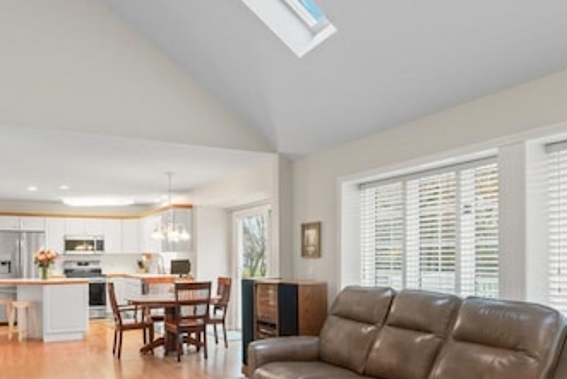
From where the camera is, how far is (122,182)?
25.5 ft

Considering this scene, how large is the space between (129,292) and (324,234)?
5.74 m

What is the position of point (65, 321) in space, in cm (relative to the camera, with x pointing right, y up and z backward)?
(-323, -198, -725)

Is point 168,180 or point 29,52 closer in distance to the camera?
point 29,52

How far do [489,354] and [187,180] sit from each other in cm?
576

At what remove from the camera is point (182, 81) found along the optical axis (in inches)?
204

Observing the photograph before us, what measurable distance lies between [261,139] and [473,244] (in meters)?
2.67

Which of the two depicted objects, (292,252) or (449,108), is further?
(292,252)

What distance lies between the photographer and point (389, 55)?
12.0ft

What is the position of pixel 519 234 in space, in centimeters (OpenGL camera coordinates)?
(155, -30, -321)

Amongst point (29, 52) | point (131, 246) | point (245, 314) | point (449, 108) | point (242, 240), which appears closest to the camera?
point (449, 108)

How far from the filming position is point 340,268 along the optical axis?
4.91 metres

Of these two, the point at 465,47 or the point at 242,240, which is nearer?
the point at 465,47

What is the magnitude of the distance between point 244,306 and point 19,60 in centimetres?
319

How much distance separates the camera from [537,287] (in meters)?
3.13

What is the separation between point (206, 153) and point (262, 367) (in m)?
2.74

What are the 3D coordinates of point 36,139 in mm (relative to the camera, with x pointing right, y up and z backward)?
(-2351, 445, -4885)

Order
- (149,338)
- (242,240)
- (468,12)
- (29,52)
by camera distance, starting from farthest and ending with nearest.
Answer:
(242,240), (149,338), (29,52), (468,12)

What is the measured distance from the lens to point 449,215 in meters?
3.99

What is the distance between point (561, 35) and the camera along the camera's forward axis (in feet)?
9.38

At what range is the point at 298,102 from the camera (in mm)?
4699

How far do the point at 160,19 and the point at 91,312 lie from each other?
6.85m

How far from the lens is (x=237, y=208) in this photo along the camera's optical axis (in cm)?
828
